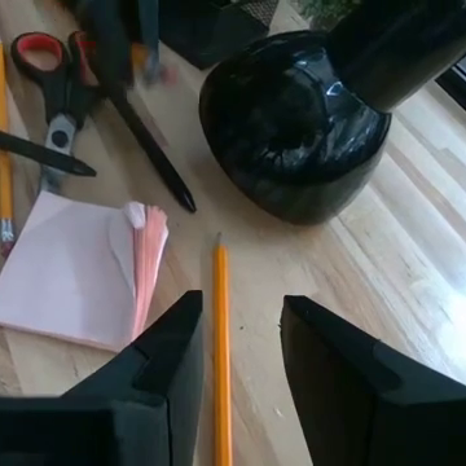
**Figure out whether the scissors at (56, 78) lies left or right of the hand.**
left

**What forward distance along the gripper's axis separates the fingertips from the scissors at (56, 78)?**
21.4 centimetres

